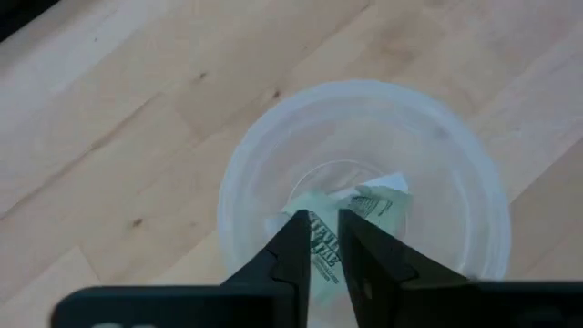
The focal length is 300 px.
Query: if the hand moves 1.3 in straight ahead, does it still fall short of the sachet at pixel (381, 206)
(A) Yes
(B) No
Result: (A) Yes
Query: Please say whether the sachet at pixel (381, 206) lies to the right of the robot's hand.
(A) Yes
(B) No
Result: (A) Yes
